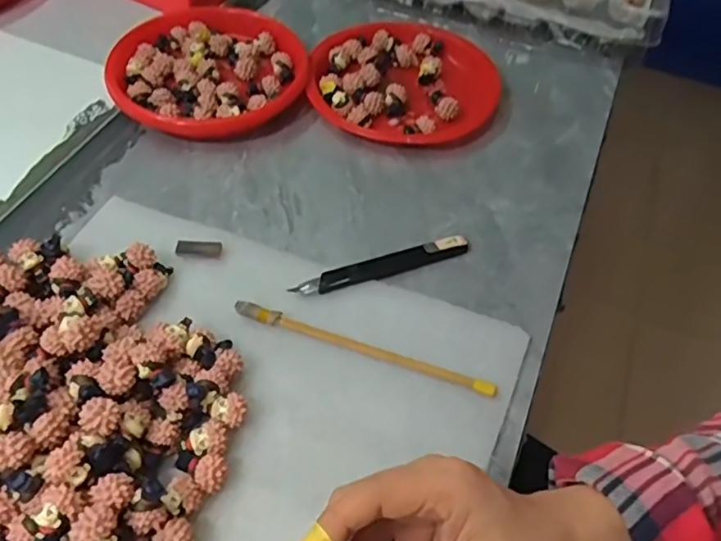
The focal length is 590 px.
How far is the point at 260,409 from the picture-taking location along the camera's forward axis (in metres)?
0.379

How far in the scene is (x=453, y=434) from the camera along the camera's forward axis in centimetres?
37.0

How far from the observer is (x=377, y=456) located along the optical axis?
1.188 feet

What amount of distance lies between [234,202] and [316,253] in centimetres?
9.2

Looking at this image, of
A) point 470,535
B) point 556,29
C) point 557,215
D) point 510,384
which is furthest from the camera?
point 556,29

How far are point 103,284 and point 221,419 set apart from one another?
0.125 m

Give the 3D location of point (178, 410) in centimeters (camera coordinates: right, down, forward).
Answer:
(-10.8, 8.3, 35.2)

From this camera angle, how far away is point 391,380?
0.389m

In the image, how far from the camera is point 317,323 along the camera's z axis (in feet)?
1.356

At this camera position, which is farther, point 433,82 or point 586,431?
point 586,431

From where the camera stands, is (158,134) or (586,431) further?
(586,431)

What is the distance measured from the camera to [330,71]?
1.955 ft

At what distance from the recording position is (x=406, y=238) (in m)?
0.469

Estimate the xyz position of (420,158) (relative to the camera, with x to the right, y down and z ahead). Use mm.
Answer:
(54, -100, 530)

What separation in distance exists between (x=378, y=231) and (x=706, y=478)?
274 mm

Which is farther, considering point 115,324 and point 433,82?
point 433,82

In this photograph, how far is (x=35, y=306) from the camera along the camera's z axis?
15.26 inches

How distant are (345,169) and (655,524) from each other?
0.354 m

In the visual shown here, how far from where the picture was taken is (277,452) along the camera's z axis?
363 millimetres

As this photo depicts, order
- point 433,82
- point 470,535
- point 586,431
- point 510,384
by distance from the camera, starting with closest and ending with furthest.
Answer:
1. point 470,535
2. point 510,384
3. point 433,82
4. point 586,431

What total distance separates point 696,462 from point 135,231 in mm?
406

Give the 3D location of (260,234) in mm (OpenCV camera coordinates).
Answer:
(-80, -28, 471)

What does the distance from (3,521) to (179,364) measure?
0.121 meters
